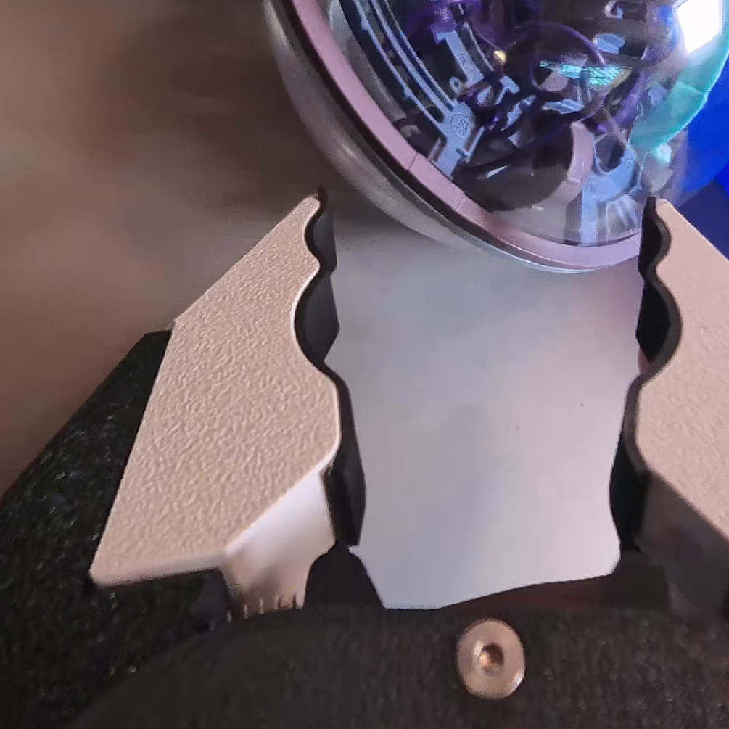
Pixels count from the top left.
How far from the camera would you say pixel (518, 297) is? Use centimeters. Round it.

Approx. 22 cm

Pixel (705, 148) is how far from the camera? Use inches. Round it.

Approx. 5 in

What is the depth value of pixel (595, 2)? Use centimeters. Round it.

Approx. 10 cm

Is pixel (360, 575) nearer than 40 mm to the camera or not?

No

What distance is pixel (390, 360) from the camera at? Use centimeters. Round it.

Approx. 20 cm

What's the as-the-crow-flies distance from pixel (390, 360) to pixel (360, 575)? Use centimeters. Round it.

Approx. 14 cm

